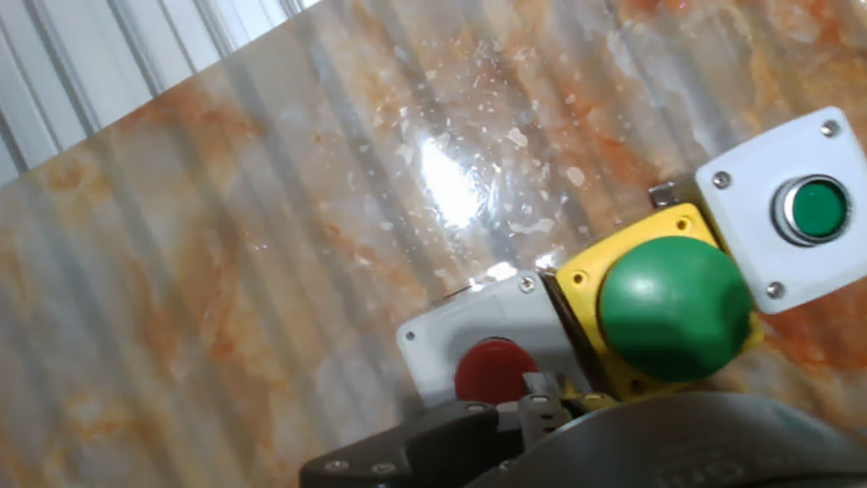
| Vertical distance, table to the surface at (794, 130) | 7.2 cm |
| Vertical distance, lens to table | 34.4 cm |
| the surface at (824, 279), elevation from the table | 7.3 cm |
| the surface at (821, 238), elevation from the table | 8.3 cm |
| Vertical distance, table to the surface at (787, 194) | 8.2 cm |
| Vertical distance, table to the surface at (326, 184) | 0.0 cm |
